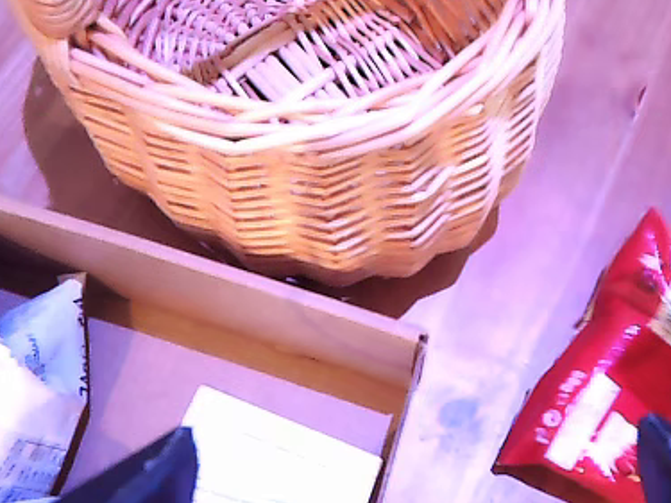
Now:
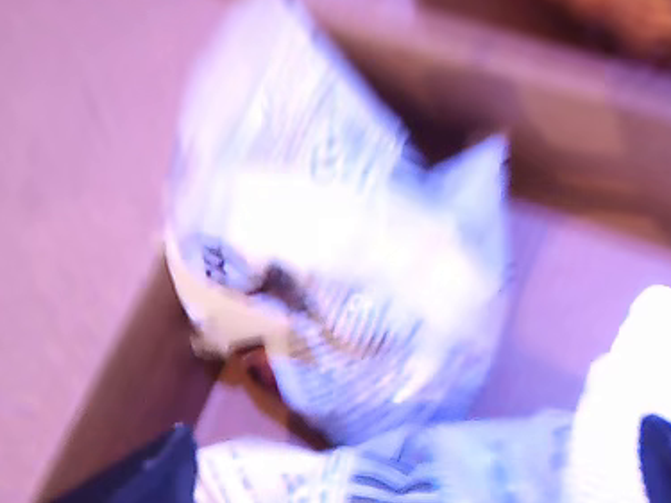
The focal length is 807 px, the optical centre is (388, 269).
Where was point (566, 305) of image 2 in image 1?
[141, 402]
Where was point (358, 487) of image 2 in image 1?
out of view
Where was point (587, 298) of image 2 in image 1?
[158, 395]
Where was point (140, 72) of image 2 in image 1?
out of view
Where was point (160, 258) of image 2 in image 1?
out of view
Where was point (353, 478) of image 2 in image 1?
out of view
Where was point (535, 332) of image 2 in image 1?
[116, 424]
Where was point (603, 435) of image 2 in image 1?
hidden
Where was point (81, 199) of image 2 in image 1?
out of view
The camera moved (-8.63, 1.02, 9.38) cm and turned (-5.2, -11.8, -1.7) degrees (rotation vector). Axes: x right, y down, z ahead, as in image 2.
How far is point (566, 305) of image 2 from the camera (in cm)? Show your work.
Match in image 1: (141, 402)
Lens distortion: small
Corrected for the turn = (141, 402) rotated by (5.2, 11.8, 1.7) degrees = (313, 319)
Disparity in x = 313 − 566 = -253 px
Pixels from centre = 313 − 388 = -75 px
Depth = (focal length × move right − pixels from centre × move ahead) / disparity = (807 × (-8.63) − (-75) × 9.38) / (-253) = (-6964.41 − (-703.5)) / (-253) = -6260.91 / (-253) = 24.7 cm
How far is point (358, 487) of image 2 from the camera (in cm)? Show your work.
Match in image 1: out of view, so can't triangulate
Estimated depth ≈ 18.5 cm
